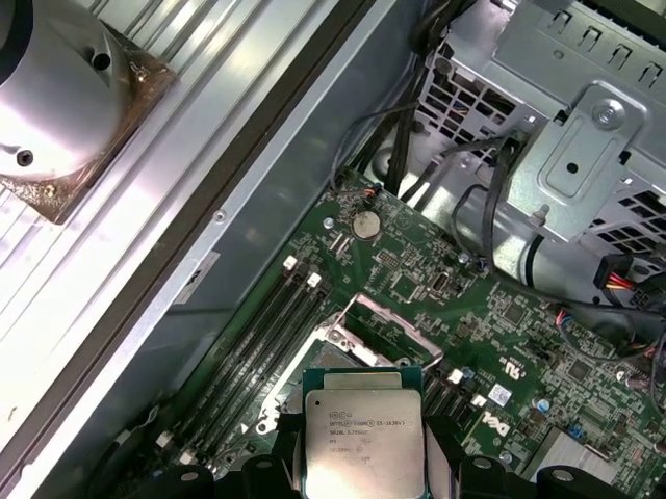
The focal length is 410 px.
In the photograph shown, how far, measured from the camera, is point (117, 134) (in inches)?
13.04

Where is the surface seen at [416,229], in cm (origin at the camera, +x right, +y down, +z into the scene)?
(6.1, -1.9, 30.1)

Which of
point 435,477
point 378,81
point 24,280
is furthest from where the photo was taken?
point 24,280

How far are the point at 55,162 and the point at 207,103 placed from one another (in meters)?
0.12

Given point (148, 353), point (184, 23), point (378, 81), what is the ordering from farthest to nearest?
1. point (184, 23)
2. point (378, 81)
3. point (148, 353)

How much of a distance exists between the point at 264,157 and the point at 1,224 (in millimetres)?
300

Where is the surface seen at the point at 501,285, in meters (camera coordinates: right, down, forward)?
(0.121, 0.022, 0.295)

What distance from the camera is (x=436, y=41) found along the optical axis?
244mm

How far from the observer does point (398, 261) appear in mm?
299

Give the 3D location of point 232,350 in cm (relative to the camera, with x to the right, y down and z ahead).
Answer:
(-7.2, 6.8, 29.3)

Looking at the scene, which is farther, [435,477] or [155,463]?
[155,463]

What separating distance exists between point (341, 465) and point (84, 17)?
363 millimetres

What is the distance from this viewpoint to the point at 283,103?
0.16 metres

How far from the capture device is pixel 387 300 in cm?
29.6

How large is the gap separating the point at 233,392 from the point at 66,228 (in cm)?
19.2

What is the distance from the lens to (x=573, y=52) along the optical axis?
0.741ft

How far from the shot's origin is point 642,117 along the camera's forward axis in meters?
0.22

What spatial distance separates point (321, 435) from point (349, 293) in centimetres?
16.1

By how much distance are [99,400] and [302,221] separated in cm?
18.4

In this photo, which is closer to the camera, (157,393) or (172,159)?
(157,393)

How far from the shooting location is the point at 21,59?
0.817 ft

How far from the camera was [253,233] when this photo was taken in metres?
0.22

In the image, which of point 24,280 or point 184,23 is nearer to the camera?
point 24,280
